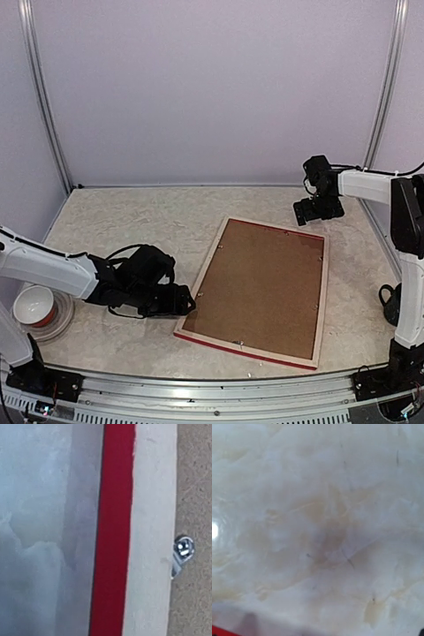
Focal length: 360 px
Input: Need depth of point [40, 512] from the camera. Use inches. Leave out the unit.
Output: 4.1
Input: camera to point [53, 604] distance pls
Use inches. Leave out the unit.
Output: 4.1
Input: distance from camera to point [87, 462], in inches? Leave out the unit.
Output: 4.5
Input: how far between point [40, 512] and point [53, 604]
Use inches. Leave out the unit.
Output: 1.1
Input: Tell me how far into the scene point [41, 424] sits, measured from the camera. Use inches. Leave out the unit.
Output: 4.2
